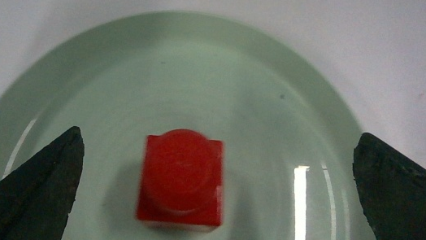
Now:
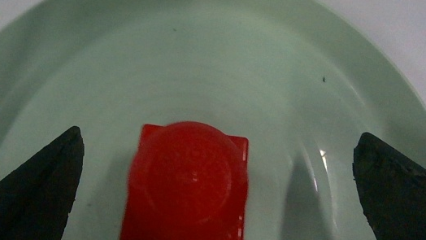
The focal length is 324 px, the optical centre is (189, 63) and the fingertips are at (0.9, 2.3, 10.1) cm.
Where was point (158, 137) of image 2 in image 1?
[161, 143]
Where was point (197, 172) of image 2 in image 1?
[187, 161]
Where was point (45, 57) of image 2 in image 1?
[59, 91]
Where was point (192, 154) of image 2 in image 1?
[183, 150]
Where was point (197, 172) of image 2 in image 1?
[187, 160]
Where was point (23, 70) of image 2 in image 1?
[41, 102]
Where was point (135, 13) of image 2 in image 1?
[129, 51]
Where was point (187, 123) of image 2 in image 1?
[179, 130]
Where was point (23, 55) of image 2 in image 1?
[41, 90]
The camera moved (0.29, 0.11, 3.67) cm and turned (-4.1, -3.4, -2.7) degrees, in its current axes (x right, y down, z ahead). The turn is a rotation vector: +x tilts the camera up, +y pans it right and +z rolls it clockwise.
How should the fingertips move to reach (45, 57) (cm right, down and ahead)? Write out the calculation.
In image 1: (59, 91)
Lens distortion: small
With the camera's turn undone = (59, 91) rotated by (4.1, 3.4, 2.7) degrees = (81, 62)
Disparity in x = 81 - 45 = 36 px
Pixels from centre = 81 - 189 = -108 px
Depth = (focal length * move right - pixels from centre * move ahead) / disparity = (324 * 0.29 - (-108) * 3.67) / 36 = (93.96 - (-396.36)) / 36 = 490.32 / 36 = 13.6 cm
Right of the camera = (x - centre x) * depth / focal length = (45 - 189) * 13.6 / 324 = -6.0 cm
Down from the camera = (y - centre y) * depth / focal length = (57 - 63) * 13.6 / 324 = -0.3 cm
Offset = (right, down, depth) - fingertips = (-6.0, -0.3, 13.6) - (0.9, 2.3, 10.1) = (-6.9, -2.6, 3.5) cm
Between the fingers? no
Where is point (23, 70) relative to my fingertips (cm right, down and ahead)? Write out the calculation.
In image 1: (41, 102)
Lens distortion: small
With the camera's turn undone = (41, 102) rotated by (4.1, 3.4, 2.7) degrees = (63, 72)
Disparity in x = 63 - 23 = 40 px
Pixels from centre = 63 - 189 = -126 px
Depth = (focal length * move right - pixels from centre * move ahead) / disparity = (324 * 0.29 - (-126) * 3.67) / 40 = (93.96 - (-462.42)) / 40 = 556.38 / 40 = 13.9 cm
Right of the camera = (x - centre x) * depth / focal length = (23 - 189) * 13.9 / 324 = -7.1 cm
Down from the camera = (y - centre y) * depth / focal length = (70 - 63) * 13.9 / 324 = 0.3 cm
Offset = (right, down, depth) - fingertips = (-7.1, 0.3, 13.9) - (0.9, 2.3, 10.1) = (-8.0, -2.0, 3.8) cm
Between the fingers? no
